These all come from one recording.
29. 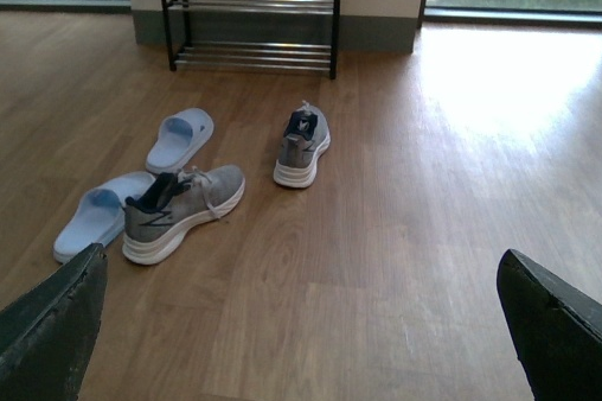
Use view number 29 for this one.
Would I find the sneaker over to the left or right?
left
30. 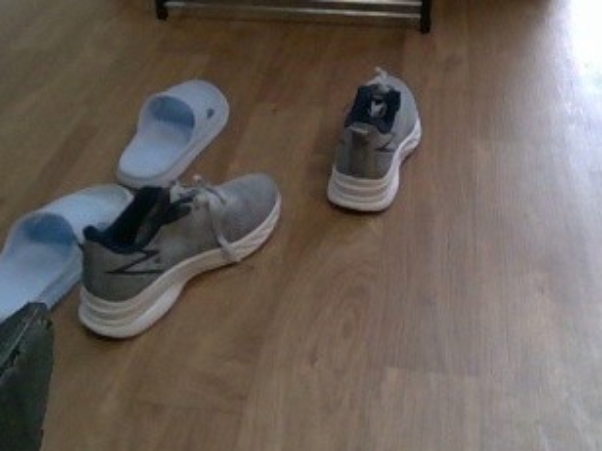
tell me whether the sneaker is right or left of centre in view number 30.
left
